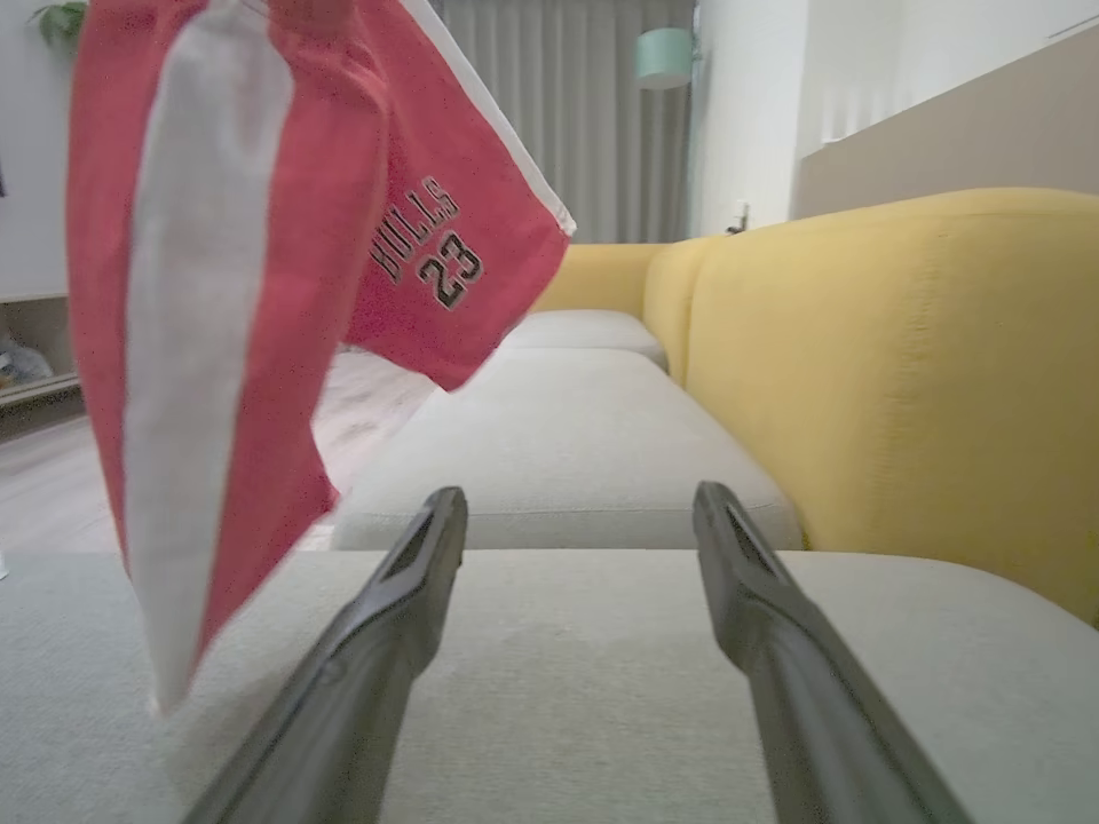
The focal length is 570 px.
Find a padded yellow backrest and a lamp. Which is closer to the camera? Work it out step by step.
Padded yellow backrest: pixel (941, 335), depth: about 51.9 cm
Lamp: pixel (666, 44), depth: about 266.5 cm
Depths: 51.9 < 266.5
Answer: padded yellow backrest
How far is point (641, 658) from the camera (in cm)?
33.0
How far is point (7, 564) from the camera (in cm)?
44.8
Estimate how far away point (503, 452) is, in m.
0.741
